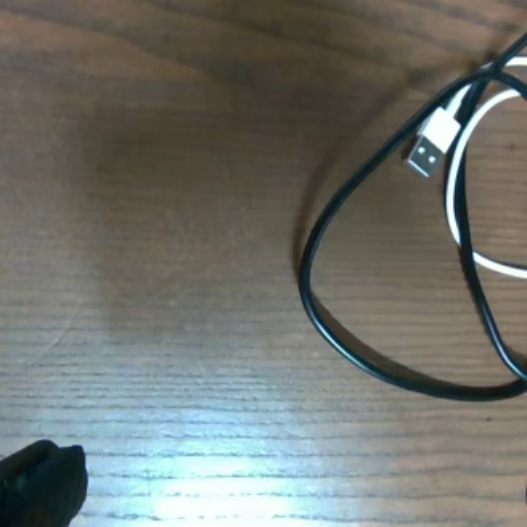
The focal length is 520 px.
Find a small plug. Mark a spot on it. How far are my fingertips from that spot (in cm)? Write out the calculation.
Where the fingertips would meet: at (303, 475), depth ≈ 9.5 cm
Small plug: at (439, 130), depth ≈ 21.2 cm
Forward = object depth - fingertip depth = 21.2 - 9.5 = 11.7 cm
Right of the fingertips ≈ 5.4 cm
Down from the fingertips ≈ -9.8 cm
Distance = √(forward² + right² + down²) = √(11.7² + 5.4² + (-9.8)²) = 16.2 cm
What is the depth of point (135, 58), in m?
0.189
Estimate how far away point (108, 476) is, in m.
0.194
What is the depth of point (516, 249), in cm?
22.6
